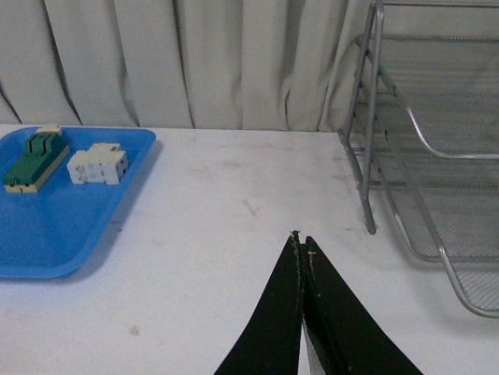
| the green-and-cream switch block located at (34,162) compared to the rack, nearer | the rack |
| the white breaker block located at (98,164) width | 87 millimeters |
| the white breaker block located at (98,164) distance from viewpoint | 559 millimeters |
